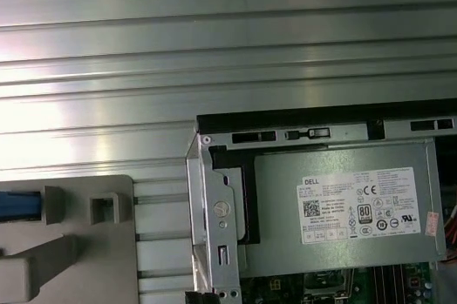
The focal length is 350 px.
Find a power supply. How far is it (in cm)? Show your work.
Position in the image: (337, 215)
Edge pixels: (333, 148), (343, 266)
Size in pixels = sqrt((343 - 333)**2 + (266 - 148)**2) = 118 px
True size ~ 7.6 cm
Depth = focal length * true size / size in pixels = 350 * 7.6 / 118 = 22.5 cm
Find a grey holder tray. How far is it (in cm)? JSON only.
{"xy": [107, 267], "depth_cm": 36.3}
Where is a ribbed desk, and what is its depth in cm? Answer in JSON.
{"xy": [163, 50], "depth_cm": 38.0}
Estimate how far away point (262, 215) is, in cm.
21.6
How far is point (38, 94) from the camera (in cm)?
37.5
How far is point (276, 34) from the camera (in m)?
0.384
